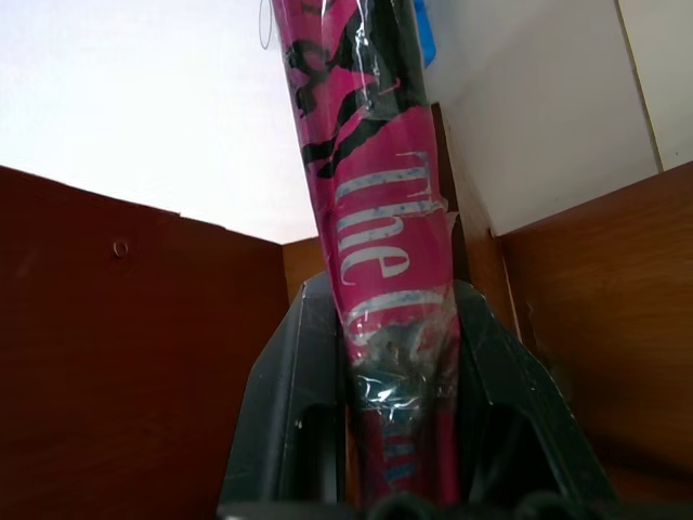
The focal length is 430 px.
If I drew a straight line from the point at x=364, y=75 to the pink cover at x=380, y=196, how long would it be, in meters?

0.018

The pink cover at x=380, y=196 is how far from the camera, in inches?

2.4

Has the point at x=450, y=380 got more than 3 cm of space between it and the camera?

Yes

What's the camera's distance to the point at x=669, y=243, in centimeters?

22.6

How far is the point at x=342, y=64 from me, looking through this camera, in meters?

0.063

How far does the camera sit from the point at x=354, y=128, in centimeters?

6.3

